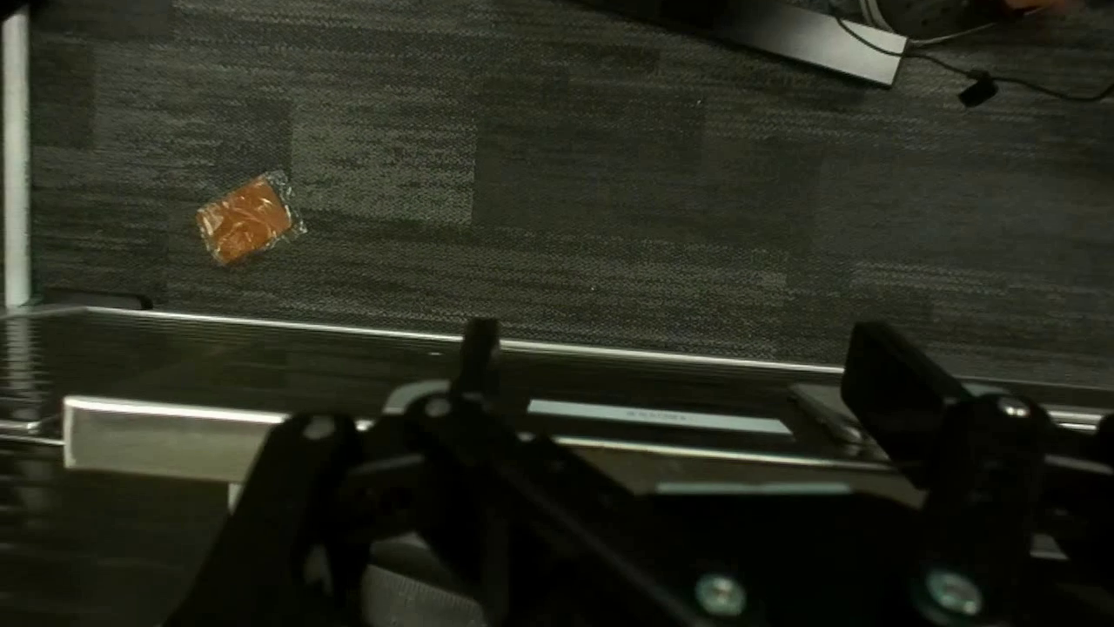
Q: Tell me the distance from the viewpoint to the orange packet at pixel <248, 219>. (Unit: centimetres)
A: 102.7
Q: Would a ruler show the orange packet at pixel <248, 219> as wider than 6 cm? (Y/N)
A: Y
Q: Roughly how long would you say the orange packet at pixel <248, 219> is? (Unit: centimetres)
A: 16.2
